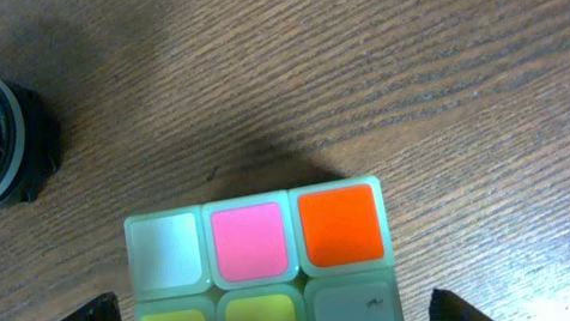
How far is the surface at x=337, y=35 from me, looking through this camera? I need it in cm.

about 13.9 cm

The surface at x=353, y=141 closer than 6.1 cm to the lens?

no

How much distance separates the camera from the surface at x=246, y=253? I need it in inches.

about 3.2 in

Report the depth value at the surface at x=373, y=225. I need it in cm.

about 7.9 cm

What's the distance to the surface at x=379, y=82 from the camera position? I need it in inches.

about 5.3 in

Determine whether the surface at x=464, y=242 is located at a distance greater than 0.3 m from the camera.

no

